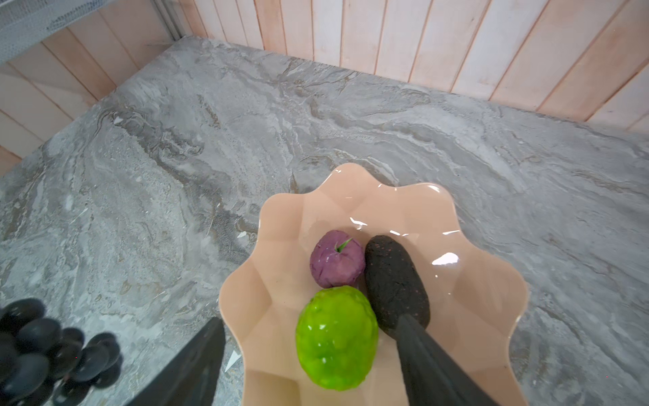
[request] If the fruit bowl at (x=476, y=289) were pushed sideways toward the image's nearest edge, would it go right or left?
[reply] Right
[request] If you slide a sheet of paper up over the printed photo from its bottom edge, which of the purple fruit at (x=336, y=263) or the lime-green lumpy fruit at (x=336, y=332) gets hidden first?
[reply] The lime-green lumpy fruit
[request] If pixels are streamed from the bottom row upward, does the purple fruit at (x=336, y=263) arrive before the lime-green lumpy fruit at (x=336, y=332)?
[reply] No
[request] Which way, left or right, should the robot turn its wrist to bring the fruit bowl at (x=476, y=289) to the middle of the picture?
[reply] Right
